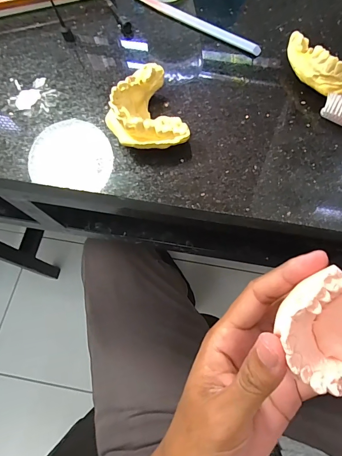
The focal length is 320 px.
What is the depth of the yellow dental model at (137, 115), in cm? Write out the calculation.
Edges: (142, 65), (177, 145)
True size ≈ 6.7 cm
Apparent size = √((177 − 142)² + (145 − 65)²) = 87 px
Depth = focal length × true size / apparent size = 320 × 6.7 / 87 = 24.6 cm
